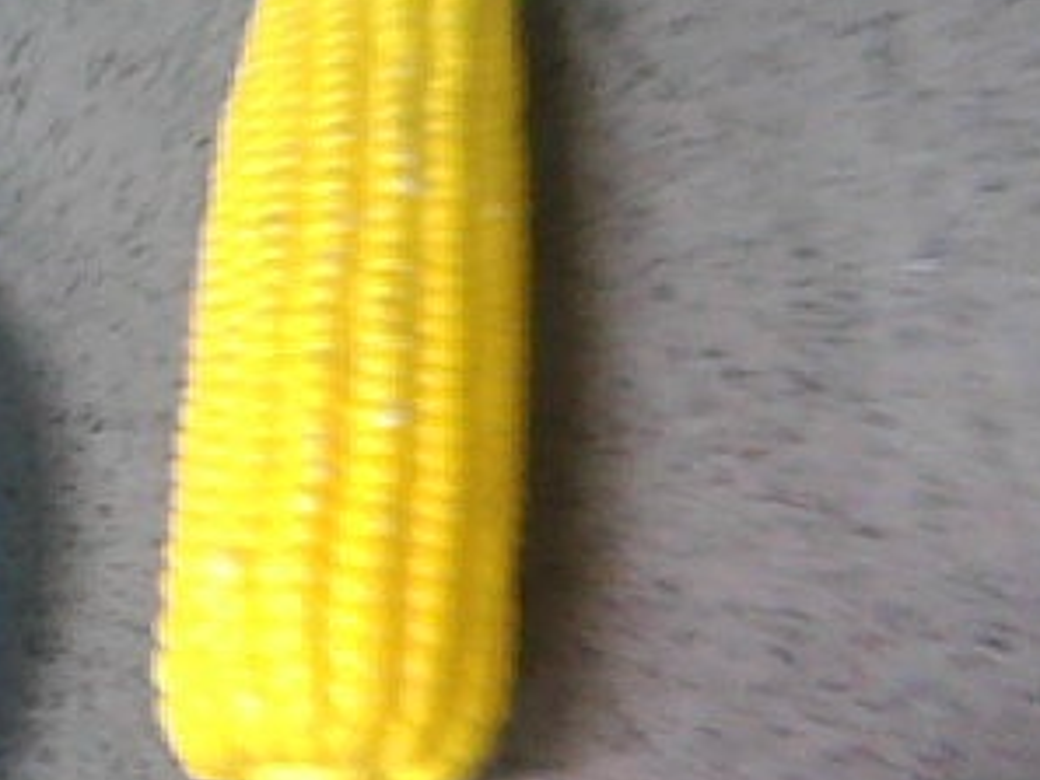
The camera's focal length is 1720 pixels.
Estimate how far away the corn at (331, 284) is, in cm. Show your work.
Actual span ≈ 4.8 cm
Edge pixels: (200, 275), (531, 300)
Span in the image = √((531 - 200)² + (300 - 275)²) = 332 px
Distance = focal length · actual span / span in the image = 1720 · 4.8 / 332 = 24.9 cm
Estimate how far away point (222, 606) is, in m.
0.227
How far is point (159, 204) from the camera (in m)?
0.313
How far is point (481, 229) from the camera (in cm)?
25.8
